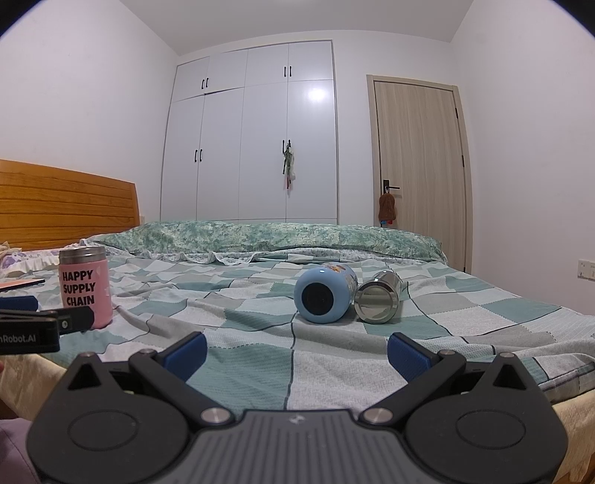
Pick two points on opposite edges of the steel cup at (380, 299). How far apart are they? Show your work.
Real size ≈ 6.2 cm
Edge pixels: (367, 282), (394, 317)
Apparent size = √((394 - 367)² + (317 - 282)²) = 44 px
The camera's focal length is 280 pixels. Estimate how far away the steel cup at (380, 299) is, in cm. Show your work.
Depth = focal length · real size / apparent size = 280 · 6.2 / 44 = 39.5 cm
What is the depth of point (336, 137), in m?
2.203
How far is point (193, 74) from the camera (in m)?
2.292
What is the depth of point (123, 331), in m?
0.309
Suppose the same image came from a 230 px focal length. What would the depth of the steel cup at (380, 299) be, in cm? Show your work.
Depth = focal length · real size / apparent size = 230 · 6.2 / 44 = 32.4 cm
